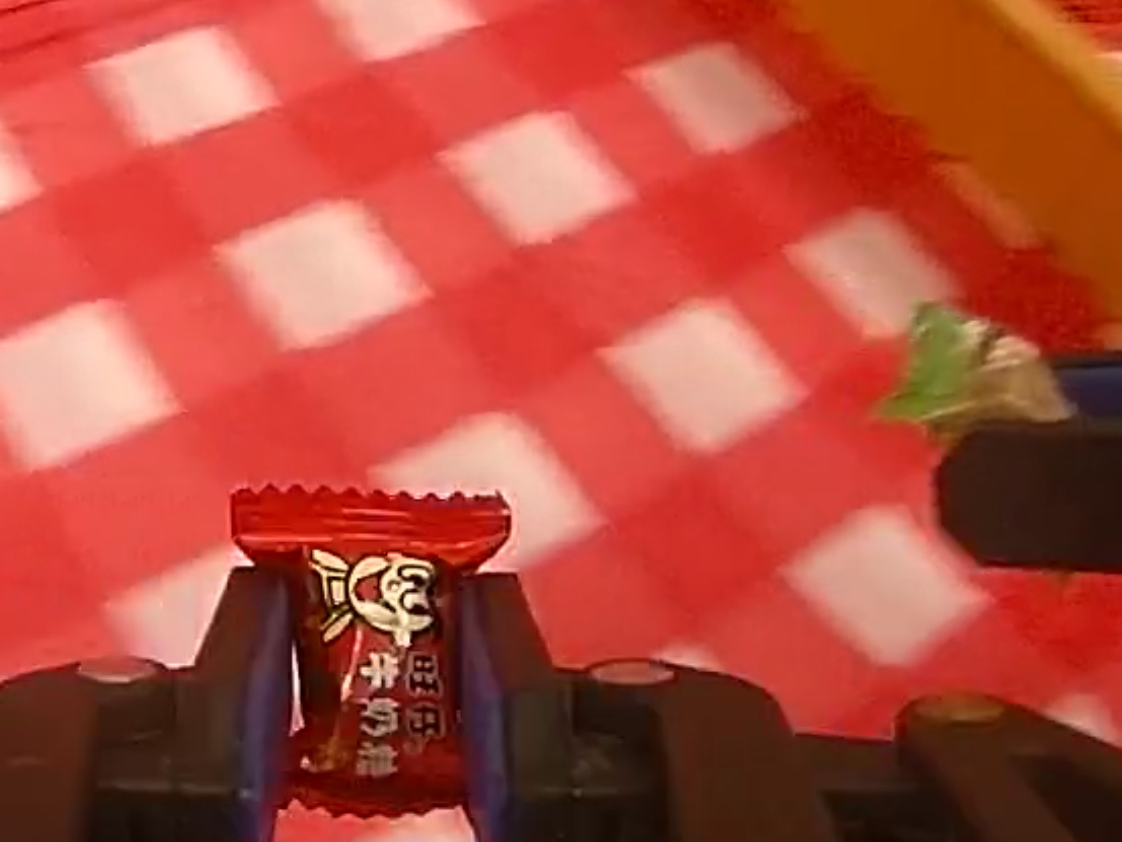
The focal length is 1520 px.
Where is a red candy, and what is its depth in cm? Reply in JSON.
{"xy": [372, 558], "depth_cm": 13.8}
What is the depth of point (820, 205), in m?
0.333
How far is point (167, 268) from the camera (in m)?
0.292
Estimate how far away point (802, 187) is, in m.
0.336
